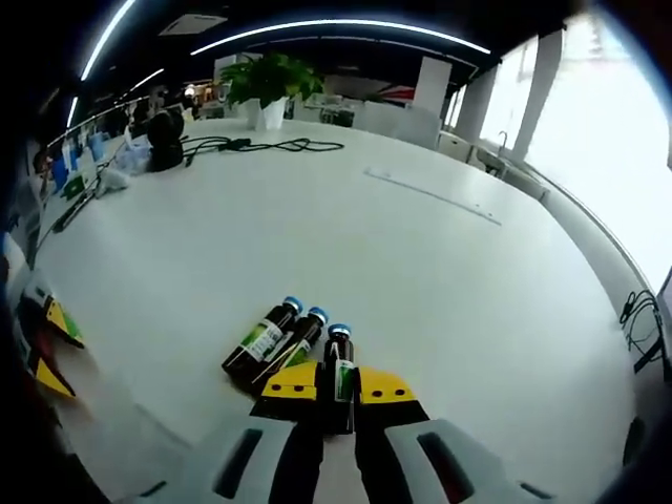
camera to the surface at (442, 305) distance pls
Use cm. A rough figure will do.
18 centimetres

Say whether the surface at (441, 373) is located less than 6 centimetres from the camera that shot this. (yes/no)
no

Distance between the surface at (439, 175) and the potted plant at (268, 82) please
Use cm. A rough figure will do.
61 centimetres

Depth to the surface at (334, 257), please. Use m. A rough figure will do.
0.21 metres

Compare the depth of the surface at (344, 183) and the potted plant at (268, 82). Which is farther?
the potted plant at (268, 82)

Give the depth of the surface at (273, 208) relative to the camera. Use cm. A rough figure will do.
26 centimetres

